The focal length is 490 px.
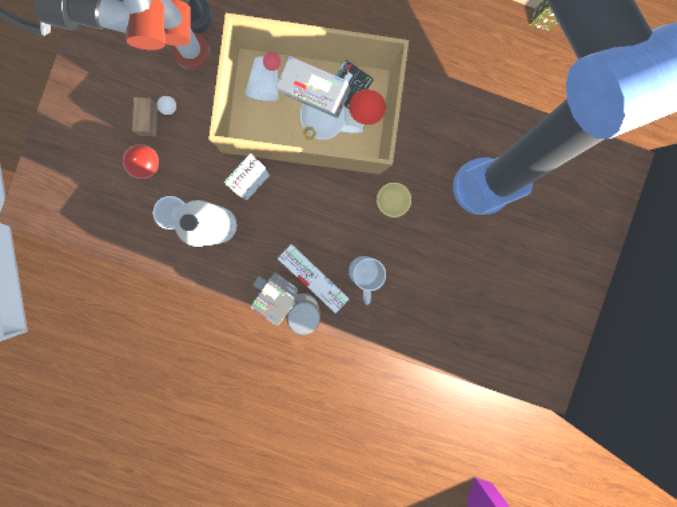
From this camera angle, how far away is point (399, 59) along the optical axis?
1043 mm

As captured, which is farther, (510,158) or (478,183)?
(478,183)

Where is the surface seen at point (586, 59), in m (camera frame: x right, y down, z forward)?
(0.292, -0.229, 0.584)

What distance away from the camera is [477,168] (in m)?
1.081

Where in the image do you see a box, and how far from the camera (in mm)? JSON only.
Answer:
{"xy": [314, 87], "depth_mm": 972}

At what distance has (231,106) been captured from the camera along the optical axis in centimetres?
114.8

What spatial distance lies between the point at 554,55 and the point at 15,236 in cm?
242.9

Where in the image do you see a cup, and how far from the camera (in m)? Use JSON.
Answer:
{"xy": [167, 211], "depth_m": 1.126}

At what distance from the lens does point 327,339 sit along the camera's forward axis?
2.134 meters

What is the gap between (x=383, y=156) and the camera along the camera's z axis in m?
1.096

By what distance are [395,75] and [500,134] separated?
316 mm

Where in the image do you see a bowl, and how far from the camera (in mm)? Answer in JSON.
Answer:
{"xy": [394, 199], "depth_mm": 1190}

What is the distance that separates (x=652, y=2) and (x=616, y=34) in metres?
2.098

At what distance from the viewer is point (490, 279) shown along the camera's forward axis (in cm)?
122.0

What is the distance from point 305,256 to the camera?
1.179m

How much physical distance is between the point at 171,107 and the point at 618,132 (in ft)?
2.969

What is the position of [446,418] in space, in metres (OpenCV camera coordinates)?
(0.467, 0.713, 2.188)

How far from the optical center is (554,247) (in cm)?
122.9
